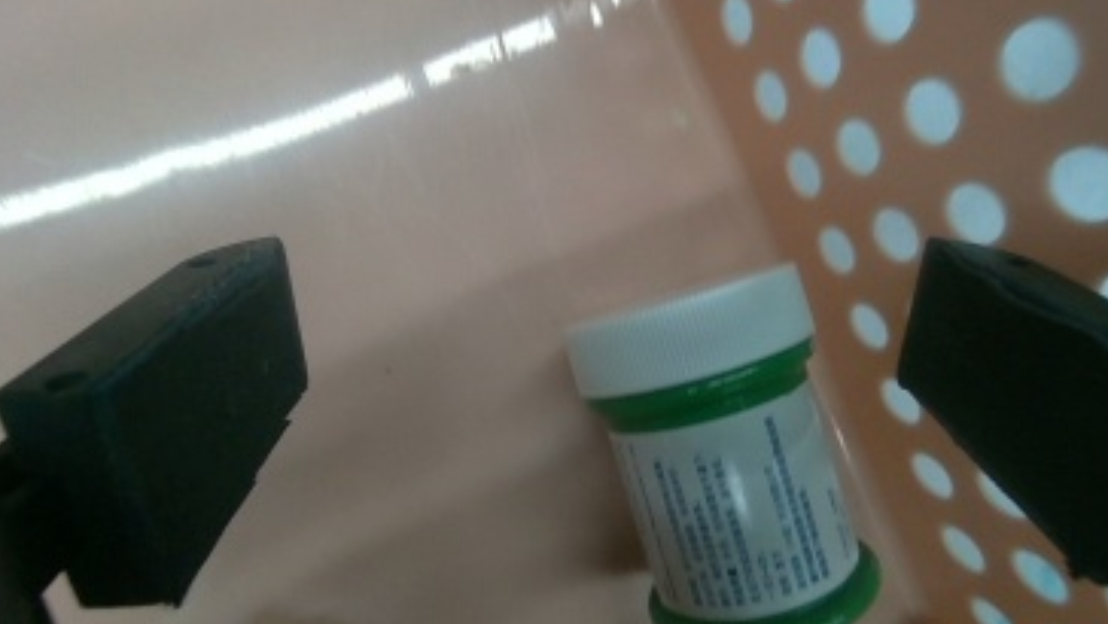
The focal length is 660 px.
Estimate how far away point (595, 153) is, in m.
0.133
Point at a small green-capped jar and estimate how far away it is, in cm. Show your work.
Location: (689, 363)
Edges: (630, 503), (826, 446)
Apparent size = sqrt((826 - 630)^2 + (503 - 446)^2) = 204 px
True size ≈ 3.2 cm
Depth = focal length * true size / apparent size = 660 * 3.2 / 204 = 10.4 cm
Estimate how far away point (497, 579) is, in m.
0.127
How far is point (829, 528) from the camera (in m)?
0.101
